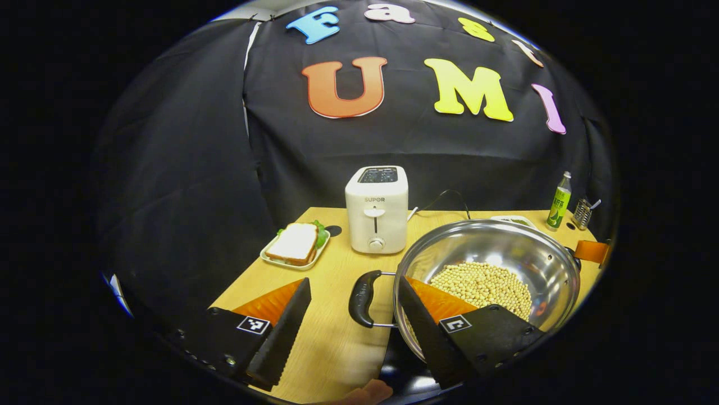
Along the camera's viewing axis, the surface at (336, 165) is twenty-three inches out.
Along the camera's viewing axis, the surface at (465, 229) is ten inches out.
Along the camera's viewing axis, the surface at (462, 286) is eight inches out.
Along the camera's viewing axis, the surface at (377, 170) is eighteen inches out.
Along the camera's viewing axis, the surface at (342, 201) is twenty-six inches out.
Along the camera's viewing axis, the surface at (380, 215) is eleven inches out.
